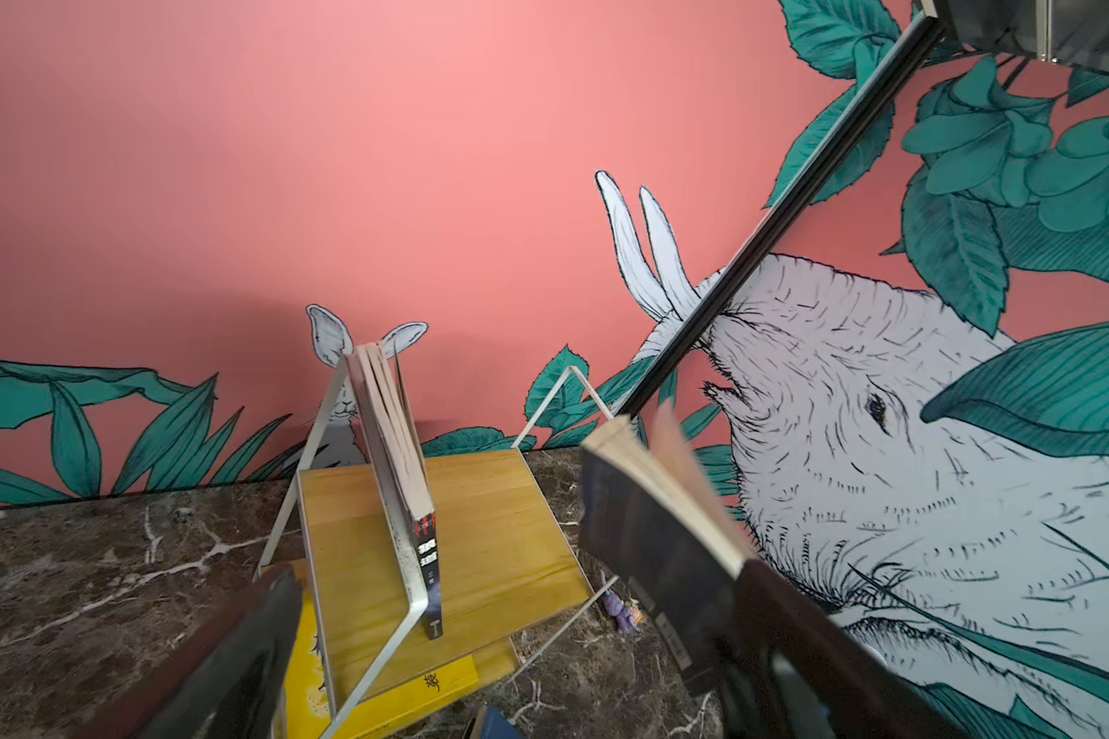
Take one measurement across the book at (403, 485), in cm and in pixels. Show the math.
Real span: about 24.4 cm
Edges: (367, 343), (441, 634)
Span in pixels = sqrt((441 - 367)^2 + (634 - 343)^2) = 300 px
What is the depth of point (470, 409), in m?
0.81
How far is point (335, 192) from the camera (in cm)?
46.1
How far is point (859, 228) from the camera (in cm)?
75.0
